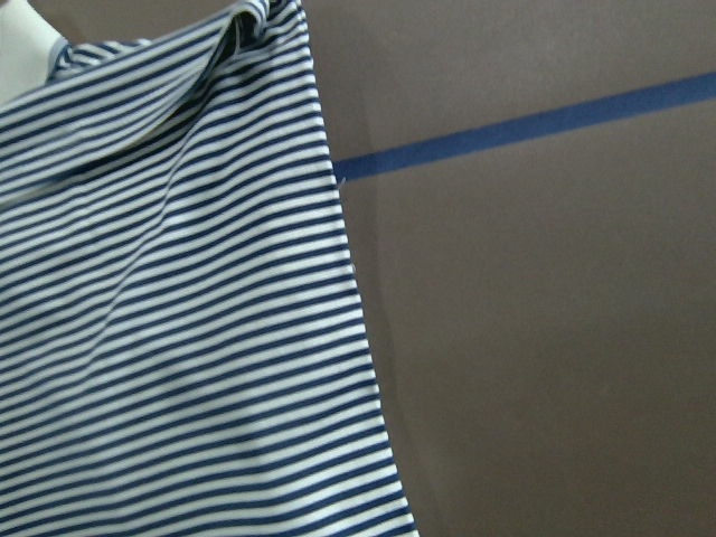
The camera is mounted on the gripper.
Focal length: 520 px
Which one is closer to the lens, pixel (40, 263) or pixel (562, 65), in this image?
pixel (562, 65)
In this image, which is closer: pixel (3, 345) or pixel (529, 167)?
pixel (529, 167)
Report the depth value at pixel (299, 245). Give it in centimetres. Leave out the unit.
22.8
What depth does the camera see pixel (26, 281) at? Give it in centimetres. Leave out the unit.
25.7
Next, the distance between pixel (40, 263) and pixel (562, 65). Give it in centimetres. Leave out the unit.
25.8
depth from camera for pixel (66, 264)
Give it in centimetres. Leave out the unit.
25.6
